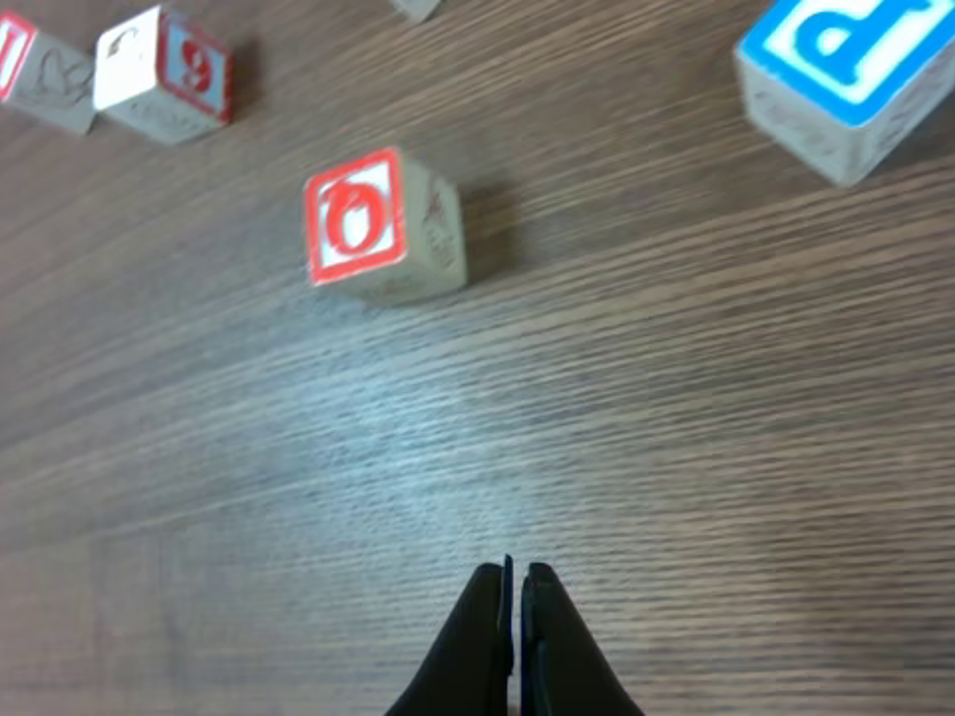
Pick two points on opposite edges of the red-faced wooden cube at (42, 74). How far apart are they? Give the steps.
Actual span ≈ 3.0 cm
Edges: (27, 112), (57, 41)
Apparent span = √((57 − 27)² + (112 − 41)²) = 77 px
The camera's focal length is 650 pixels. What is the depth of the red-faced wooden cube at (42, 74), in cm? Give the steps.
Distance = focal length × actual span ÷ apparent span = 650 × 3.0 ÷ 77 = 25.3 cm
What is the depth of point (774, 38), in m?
0.123
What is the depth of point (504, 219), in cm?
17.7
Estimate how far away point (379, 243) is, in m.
0.156
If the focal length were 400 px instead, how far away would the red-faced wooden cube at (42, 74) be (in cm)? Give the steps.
Distance = focal length × actual span ÷ apparent span = 400 × 3.0 ÷ 77 = 15.6 cm
